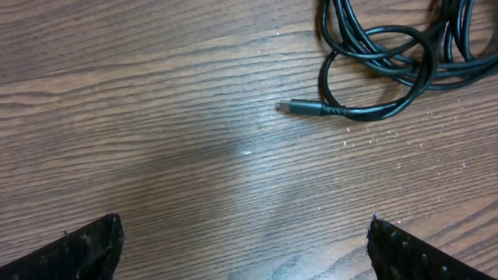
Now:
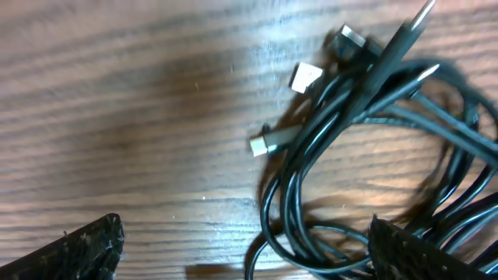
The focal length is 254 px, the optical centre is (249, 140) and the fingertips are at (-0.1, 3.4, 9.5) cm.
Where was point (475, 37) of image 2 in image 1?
out of view
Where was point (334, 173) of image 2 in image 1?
[364, 4]
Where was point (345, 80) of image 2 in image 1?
out of view
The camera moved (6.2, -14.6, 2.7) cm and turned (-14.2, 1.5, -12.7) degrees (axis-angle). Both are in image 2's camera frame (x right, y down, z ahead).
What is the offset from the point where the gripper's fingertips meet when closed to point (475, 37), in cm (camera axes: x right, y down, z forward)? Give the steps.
Match in image 1: out of view, so can't triangulate
Depth ≈ 12.8 cm
Right of the camera ≈ 11.5 cm
Down from the camera ≈ -5.3 cm
From the fingertips = (right, down, depth) - fingertips = (11.5, -5.3, 12.8) - (-0.1, 3.4, 9.5) = (11.6, -8.7, 3.3) cm
Between the fingers? no
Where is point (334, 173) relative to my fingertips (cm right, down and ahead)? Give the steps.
Match in image 1: (364, 4)
Lens distortion: small
Without the rotation = (364, 4) rotated by (14.2, -1.5, 12.7) degrees = (414, -53)
Parallax in y = -53 - 173 = -226 px
Pixels from centre = -53 - 140 = -193 px
Depth = (focal length · move down - pixels from centre · move ahead) / parallax = (254 · (-14.6) - (-193) · 2.7) / (-226) = (-3708.4 - (-521.1)) / (-226) = -3187.3 / (-226) = 14.1 cm
Right of the camera = (x - centre x) · depth / focal length = (334 - 249) · 14.1 / 254 = 4.7 cm
Down from the camera = (y - centre y) · depth / focal length = (173 - 140) · 14.1 / 254 = 1.8 cm
From the fingertips = (right, down, depth) - fingertips = (4.7, 1.8, 14.1) - (-0.1, 3.4, 9.5) = (4.8, -1.6, 4.6) cm
Between the fingers? no
